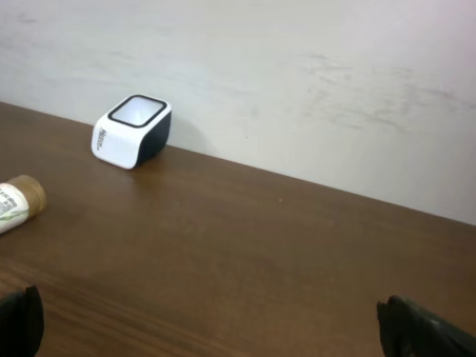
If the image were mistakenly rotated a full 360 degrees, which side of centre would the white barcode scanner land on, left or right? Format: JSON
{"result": "left"}
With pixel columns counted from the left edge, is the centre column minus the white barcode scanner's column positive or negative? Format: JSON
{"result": "positive"}
